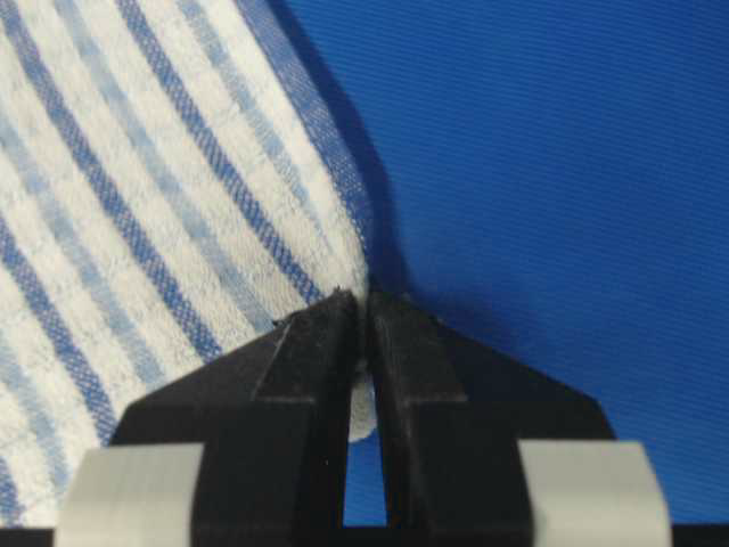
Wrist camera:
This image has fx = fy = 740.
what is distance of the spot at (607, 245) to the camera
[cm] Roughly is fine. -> 17 cm
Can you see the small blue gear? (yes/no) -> No
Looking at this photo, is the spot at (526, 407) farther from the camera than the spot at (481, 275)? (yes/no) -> No
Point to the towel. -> (359, 399)
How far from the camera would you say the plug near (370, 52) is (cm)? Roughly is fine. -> Plug not visible
